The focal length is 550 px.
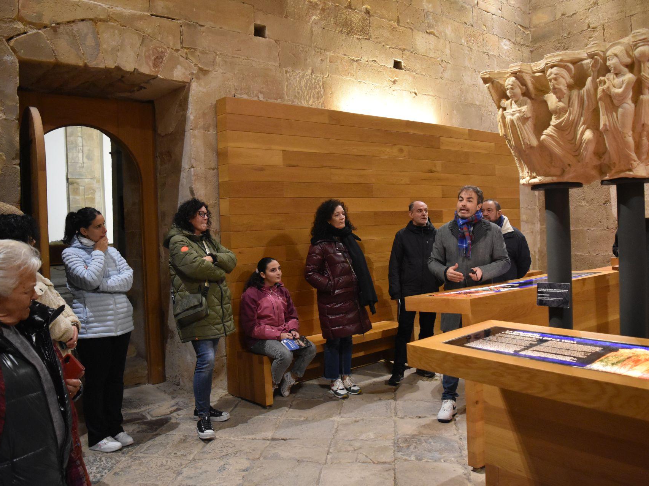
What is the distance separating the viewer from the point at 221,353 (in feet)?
14.9

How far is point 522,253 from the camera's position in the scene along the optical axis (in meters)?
4.48

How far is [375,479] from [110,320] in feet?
5.89

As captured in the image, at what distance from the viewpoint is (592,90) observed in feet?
7.76

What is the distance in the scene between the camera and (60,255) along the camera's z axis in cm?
569

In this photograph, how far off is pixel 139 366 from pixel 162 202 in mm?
1495

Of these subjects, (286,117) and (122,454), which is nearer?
(122,454)

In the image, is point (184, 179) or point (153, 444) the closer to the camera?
point (153, 444)

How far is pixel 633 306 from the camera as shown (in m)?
2.51

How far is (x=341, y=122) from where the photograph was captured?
16.7ft

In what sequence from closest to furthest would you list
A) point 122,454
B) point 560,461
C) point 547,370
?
point 547,370 < point 560,461 < point 122,454

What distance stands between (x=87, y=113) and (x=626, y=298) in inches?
160

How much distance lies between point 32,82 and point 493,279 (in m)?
3.77

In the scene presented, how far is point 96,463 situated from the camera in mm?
3217

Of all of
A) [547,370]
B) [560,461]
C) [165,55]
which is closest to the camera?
[547,370]

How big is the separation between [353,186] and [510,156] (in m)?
2.63

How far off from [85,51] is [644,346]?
385 cm

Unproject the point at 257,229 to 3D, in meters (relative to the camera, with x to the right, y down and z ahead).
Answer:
(-0.54, -0.11, 4.54)

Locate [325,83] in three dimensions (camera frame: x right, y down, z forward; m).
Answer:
(0.01, -1.56, 5.42)

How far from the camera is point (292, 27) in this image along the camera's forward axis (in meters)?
5.13

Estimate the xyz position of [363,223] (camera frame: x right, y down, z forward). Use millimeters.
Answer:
(371, -187, 5285)

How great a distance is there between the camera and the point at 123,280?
3464 mm

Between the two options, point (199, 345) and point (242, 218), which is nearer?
point (199, 345)
